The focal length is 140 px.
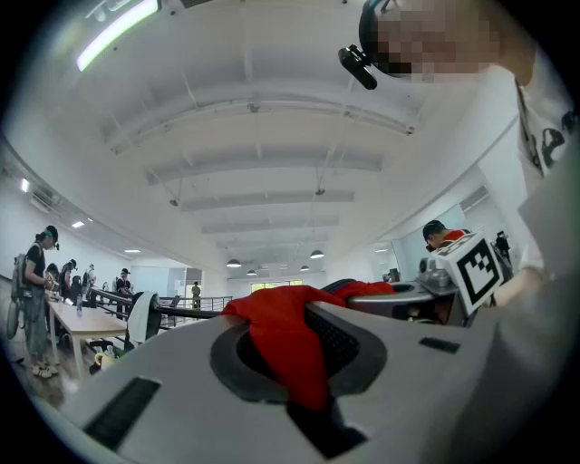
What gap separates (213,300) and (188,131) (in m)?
6.418

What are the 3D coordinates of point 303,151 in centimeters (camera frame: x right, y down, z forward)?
(22.3, -163.4, 253.6)

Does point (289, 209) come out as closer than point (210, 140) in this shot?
No

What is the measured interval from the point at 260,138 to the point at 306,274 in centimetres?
705.2

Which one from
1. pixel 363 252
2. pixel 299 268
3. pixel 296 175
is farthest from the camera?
pixel 299 268

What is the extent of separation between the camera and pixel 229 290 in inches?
272.25

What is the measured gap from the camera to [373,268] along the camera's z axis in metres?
3.940

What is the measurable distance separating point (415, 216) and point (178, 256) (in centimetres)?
655.9

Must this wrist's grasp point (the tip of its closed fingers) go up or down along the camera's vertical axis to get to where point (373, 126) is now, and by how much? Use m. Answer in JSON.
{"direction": "up", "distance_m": 1.849}

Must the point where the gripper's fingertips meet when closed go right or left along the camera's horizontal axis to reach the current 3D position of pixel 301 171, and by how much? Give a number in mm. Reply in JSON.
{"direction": "right", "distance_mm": 209}

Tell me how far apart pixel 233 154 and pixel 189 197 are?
6.978 feet

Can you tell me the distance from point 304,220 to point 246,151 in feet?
11.145

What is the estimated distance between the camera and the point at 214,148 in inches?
86.11

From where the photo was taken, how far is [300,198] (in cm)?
395.0

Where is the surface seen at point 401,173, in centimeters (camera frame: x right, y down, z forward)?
(236.0, -127.4, 237.1)

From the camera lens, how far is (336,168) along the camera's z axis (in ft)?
9.275

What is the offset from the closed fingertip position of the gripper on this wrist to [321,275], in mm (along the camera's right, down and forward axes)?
(1694, 2461, 7581)

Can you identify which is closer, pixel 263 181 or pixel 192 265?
pixel 263 181

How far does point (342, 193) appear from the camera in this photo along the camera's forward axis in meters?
3.984

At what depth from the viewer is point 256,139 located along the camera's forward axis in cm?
210.2

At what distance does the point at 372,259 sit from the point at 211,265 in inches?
254.95

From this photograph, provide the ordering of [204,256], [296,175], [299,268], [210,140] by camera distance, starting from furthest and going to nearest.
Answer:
[299,268] → [204,256] → [296,175] → [210,140]

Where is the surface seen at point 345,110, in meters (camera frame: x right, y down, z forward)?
(0.816, -1.863, 1.591)

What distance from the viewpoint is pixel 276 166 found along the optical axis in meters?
2.646

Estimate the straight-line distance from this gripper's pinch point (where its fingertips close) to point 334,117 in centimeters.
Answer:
266.5

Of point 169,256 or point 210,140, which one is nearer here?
point 210,140

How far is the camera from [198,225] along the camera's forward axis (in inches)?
182.53
